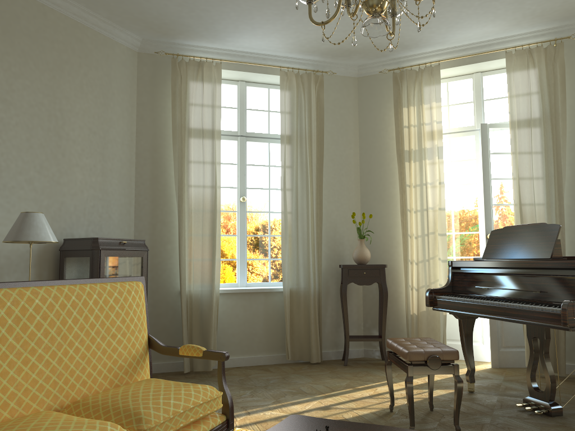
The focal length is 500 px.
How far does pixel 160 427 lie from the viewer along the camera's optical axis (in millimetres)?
2039

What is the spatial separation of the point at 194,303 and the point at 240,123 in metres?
2.26

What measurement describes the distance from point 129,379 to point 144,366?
13 centimetres

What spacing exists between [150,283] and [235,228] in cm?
122

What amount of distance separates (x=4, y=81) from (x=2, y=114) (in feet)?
0.91

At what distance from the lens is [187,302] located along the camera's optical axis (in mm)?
5297

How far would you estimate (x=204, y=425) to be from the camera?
7.63 feet

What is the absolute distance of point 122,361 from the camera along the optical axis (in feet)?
8.35

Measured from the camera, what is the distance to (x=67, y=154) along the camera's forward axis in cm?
463

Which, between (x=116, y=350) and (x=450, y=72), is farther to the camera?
(x=450, y=72)

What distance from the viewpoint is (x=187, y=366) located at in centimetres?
516

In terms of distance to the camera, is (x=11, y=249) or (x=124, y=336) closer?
(x=124, y=336)

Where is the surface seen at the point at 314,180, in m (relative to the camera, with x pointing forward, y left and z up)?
(5.86, -0.32, 0.41)

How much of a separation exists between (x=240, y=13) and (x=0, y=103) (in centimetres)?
232

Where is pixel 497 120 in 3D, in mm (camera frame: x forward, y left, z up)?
(5842, -2467, 1110)

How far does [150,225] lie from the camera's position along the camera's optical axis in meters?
5.40

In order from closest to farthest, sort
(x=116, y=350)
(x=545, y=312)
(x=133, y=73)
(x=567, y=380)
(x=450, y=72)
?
(x=116, y=350) < (x=545, y=312) < (x=567, y=380) < (x=133, y=73) < (x=450, y=72)

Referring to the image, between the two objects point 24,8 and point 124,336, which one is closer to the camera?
point 124,336

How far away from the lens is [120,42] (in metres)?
5.29

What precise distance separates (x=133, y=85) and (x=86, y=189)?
4.45 ft

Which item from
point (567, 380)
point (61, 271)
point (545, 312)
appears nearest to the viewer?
point (545, 312)

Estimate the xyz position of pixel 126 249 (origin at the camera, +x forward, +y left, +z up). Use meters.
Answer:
(4.48, 1.45, -0.31)

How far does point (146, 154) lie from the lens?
545cm
